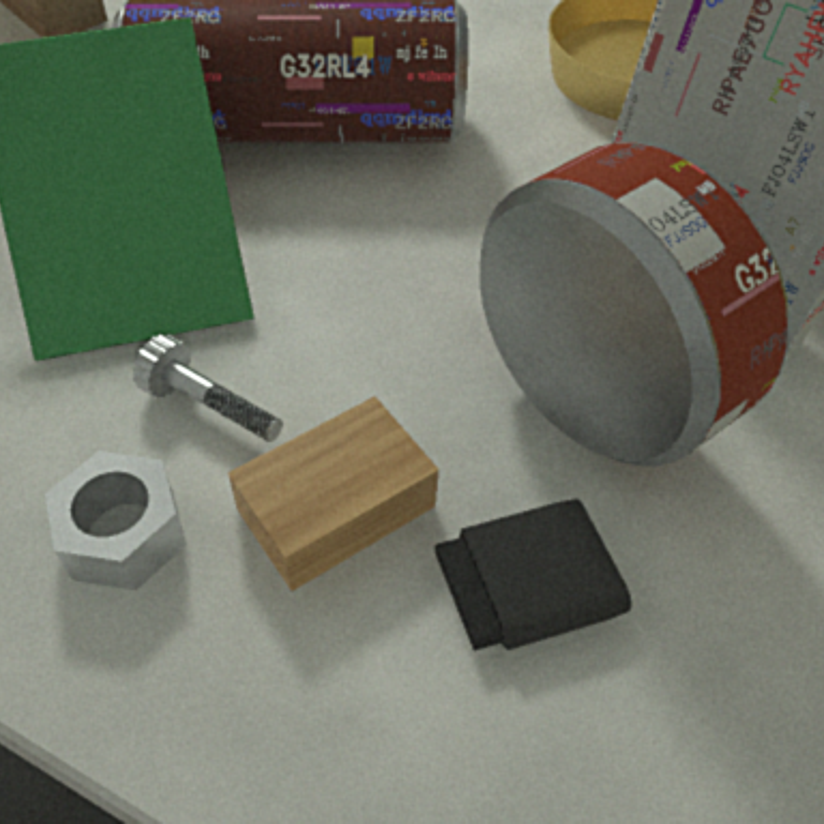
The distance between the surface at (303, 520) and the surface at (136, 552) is 4.4 cm.
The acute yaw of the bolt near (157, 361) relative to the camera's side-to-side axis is 33 deg.
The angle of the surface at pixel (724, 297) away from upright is 48 deg.
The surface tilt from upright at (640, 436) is 0 deg.
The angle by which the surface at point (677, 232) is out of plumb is 71 deg.
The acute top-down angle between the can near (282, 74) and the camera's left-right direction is 1 deg.
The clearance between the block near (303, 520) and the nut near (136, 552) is 1.6 cm.
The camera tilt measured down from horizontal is 52 deg.
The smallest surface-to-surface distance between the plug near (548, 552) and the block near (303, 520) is 1.3 cm.
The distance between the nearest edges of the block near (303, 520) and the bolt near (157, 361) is 1.1 cm.
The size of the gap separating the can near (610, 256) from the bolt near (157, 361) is 7.0 cm.
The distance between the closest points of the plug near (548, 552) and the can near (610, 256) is 1.6 cm.
